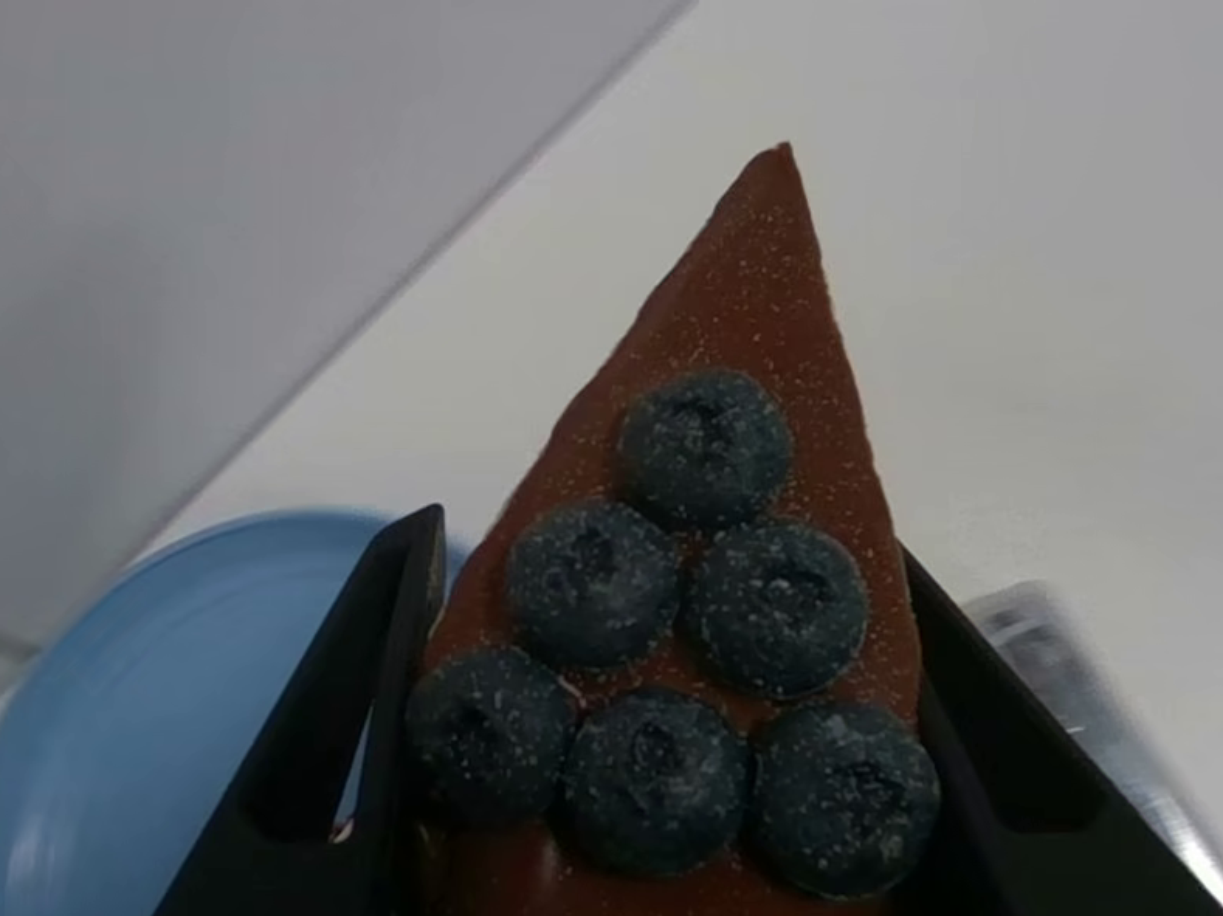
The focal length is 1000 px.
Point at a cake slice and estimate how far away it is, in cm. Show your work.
Position in the image: (644, 909)
Endpoints: (430, 647), (907, 605)
Span in the image = √((907 - 430)² + (647 - 605)²) = 479 px
Actual span ≈ 4.9 cm
Depth = focal length · actual span / span in the image = 1000 · 4.9 / 479 = 10.2 cm
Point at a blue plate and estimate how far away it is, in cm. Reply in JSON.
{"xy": [140, 707], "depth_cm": 32.1}
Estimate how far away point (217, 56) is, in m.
0.26
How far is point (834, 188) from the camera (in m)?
0.33
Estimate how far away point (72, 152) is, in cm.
24.7
